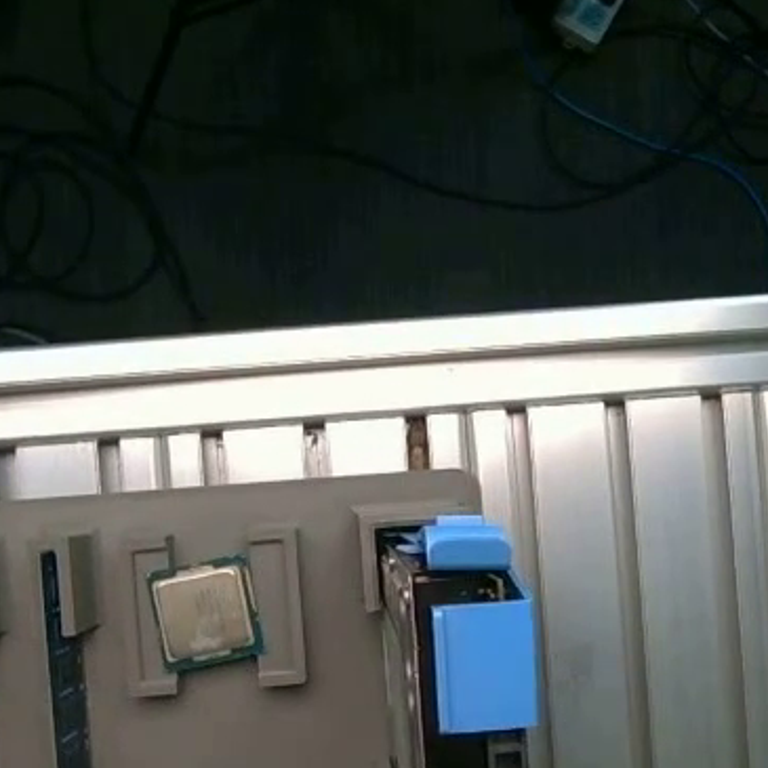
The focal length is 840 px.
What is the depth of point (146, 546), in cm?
30.3
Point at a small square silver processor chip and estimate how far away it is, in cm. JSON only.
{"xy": [200, 602], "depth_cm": 30.4}
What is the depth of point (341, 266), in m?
1.143
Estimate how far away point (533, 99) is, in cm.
115.8
